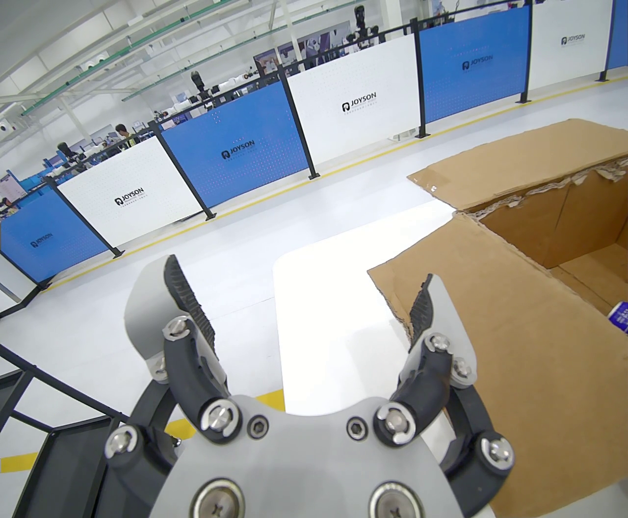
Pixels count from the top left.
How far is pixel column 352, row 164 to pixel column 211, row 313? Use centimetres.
235.9 centimetres
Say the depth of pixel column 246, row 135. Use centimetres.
254.4 centimetres
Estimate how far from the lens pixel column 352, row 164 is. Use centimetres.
288.0 centimetres
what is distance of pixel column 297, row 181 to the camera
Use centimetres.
298.9 centimetres
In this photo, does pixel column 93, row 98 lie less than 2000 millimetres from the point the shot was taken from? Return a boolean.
false
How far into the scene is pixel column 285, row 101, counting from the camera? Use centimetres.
242.2 centimetres
